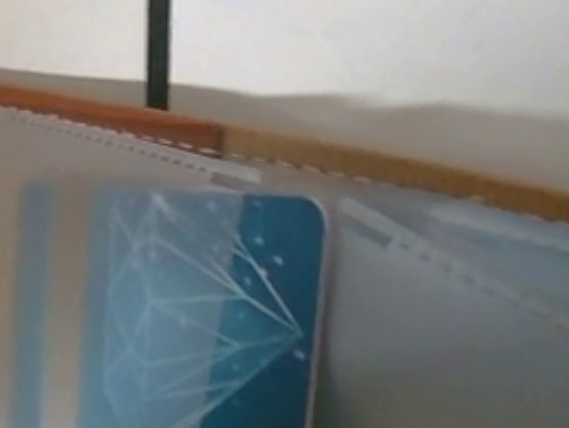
what is distance between the blue credit card located at column 232, row 380 and the point at column 117, row 239 Approx. 0.9 inches.
How far into the scene is the point at column 499, row 290, counting from the camera? Approx. 2.9 inches.
Find the depth of the blue credit card located at column 232, row 380. Approx. 3.2 inches.
what is distance of the point at column 358, row 252 to the camera Approx. 3.2 inches.
Estimate how far from the lens the point at column 395, row 47 is. Approx. 3.6 inches.
Estimate how far from the lens the point at column 117, row 239 is. Approx. 3.7 inches.
